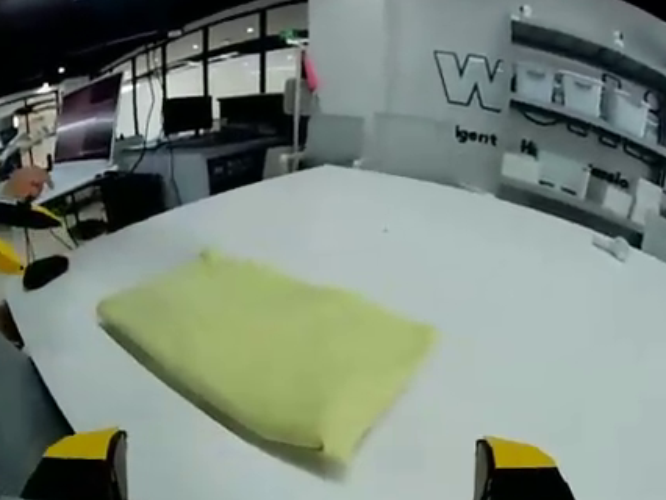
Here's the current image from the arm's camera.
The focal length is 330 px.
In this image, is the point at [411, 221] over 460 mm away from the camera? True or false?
True

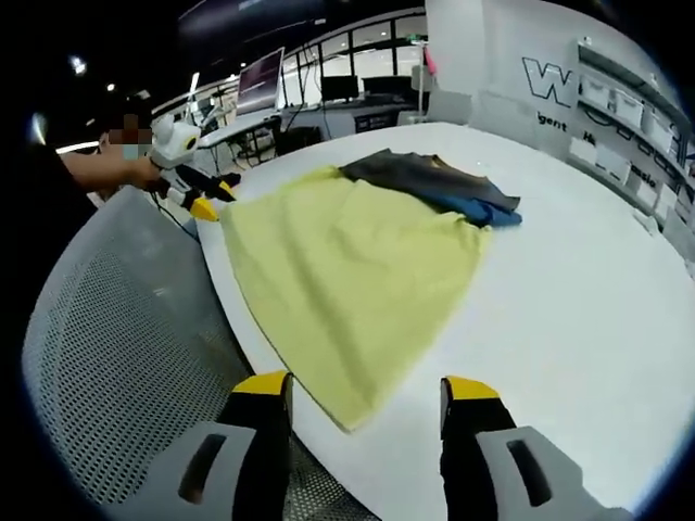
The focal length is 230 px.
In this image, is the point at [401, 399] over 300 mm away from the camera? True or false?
False

